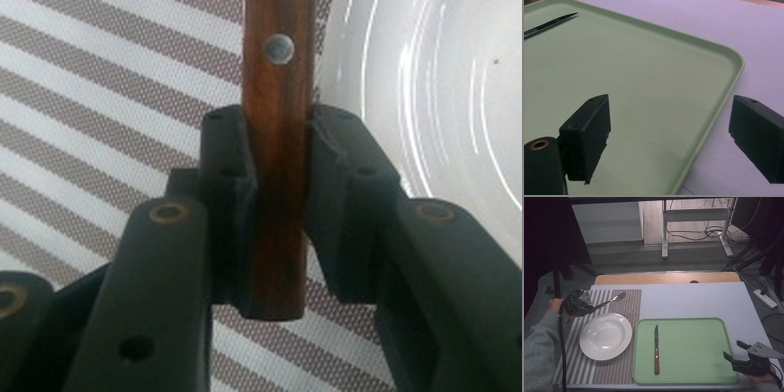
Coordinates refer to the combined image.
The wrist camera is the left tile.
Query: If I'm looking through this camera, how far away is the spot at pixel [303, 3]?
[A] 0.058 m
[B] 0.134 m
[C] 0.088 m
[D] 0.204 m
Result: [C]
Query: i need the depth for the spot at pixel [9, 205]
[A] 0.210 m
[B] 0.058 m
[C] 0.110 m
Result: [A]
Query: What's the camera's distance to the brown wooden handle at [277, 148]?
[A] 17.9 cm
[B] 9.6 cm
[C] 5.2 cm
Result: [B]
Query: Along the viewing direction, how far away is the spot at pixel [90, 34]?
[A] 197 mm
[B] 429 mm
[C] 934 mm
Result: [A]
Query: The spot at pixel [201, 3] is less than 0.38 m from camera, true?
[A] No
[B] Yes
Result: [B]
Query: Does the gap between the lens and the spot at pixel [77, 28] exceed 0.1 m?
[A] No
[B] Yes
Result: [B]
